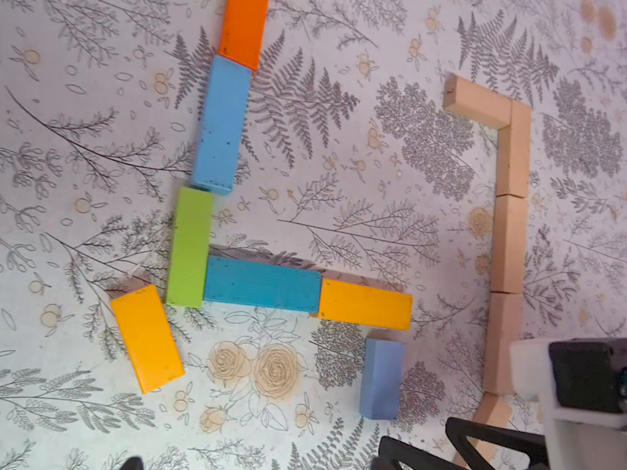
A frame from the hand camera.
Weighing the light blue block at (384, 353) against the yellow block at (140, 311) for camera distance, the nearer is the yellow block.
At full length, the yellow block at (140, 311) measures close to 0.059 m.
